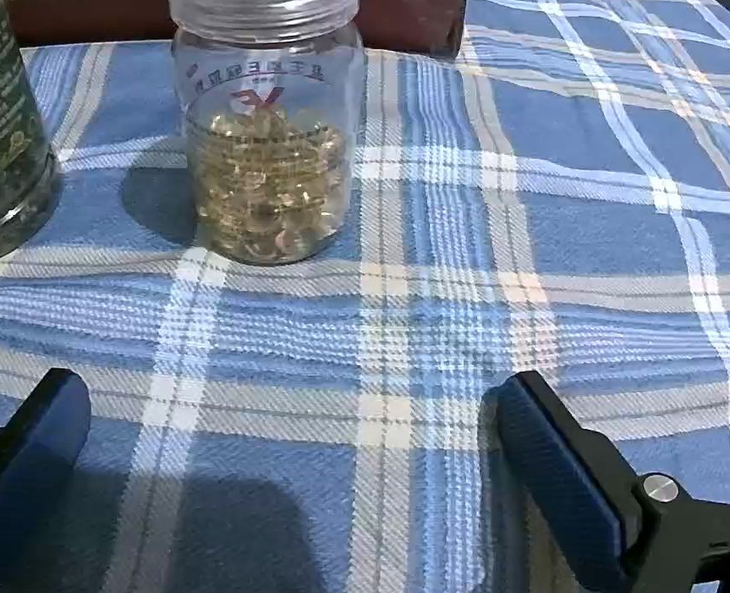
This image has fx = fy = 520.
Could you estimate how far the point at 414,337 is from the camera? 12.6 cm
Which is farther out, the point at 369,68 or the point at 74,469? the point at 369,68
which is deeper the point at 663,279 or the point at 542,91 the point at 542,91
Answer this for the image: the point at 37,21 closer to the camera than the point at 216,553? no
